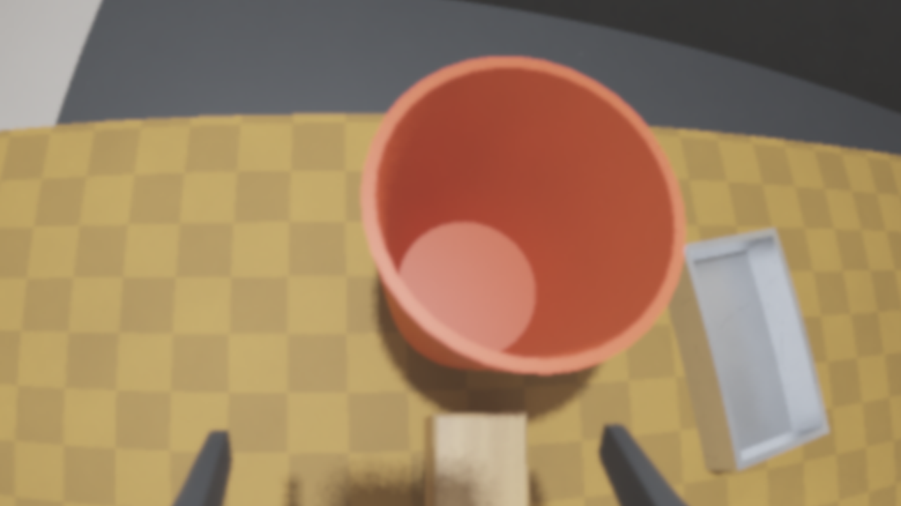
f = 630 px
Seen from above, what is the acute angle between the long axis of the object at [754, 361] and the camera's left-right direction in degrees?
77
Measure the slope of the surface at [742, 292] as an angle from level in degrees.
0
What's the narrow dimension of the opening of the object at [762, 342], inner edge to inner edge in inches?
1.7
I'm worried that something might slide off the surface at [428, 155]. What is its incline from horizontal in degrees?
82
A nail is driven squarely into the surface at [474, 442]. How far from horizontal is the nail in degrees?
90
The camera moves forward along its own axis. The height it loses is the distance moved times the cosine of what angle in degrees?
20
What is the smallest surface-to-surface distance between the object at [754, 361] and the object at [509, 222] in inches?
1.8
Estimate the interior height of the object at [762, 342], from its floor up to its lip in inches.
0.8
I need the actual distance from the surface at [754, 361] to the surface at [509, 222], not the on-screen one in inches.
4.6
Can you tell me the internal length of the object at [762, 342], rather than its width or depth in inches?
3.1
